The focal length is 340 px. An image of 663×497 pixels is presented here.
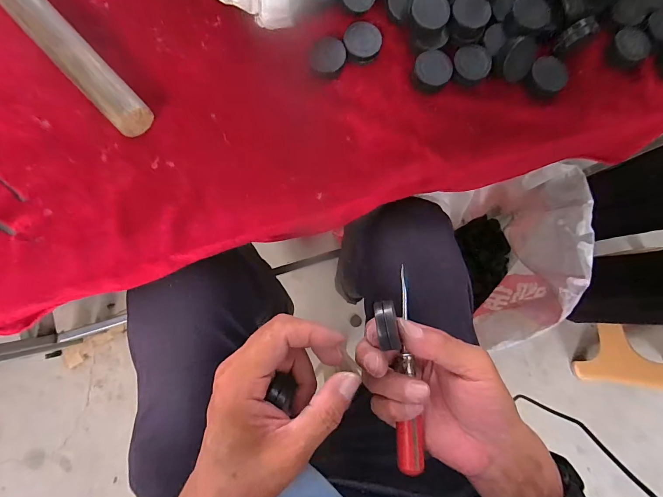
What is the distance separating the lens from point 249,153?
28.3 cm

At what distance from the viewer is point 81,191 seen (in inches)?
10.42

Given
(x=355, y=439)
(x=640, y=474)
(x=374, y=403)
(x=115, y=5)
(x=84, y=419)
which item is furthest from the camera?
(x=640, y=474)

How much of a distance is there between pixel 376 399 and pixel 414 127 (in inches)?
8.93

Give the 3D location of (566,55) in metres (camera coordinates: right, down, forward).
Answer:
(0.205, -0.168, 0.297)

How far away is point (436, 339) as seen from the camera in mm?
237

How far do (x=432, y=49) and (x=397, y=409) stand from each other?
29.3 centimetres

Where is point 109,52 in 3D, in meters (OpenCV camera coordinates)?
(-0.179, -0.158, 0.276)

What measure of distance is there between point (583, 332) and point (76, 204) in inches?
50.81

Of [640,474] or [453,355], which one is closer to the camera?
[453,355]

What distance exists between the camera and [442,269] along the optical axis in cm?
34.0

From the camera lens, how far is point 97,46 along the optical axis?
27.5 centimetres

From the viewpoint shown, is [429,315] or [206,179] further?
[429,315]

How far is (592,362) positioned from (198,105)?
46.49 inches

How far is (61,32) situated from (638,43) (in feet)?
1.576

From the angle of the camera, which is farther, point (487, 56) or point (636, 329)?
point (636, 329)

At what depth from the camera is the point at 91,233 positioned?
0.865 ft

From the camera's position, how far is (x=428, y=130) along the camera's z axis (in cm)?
29.9

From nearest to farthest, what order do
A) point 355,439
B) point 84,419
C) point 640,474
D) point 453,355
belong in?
point 453,355
point 355,439
point 84,419
point 640,474

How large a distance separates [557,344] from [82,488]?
4.515ft

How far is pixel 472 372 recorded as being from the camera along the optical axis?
23.4 cm

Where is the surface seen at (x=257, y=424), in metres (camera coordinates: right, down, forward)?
(-0.043, 0.103, 0.200)

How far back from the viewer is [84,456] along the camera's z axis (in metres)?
0.892
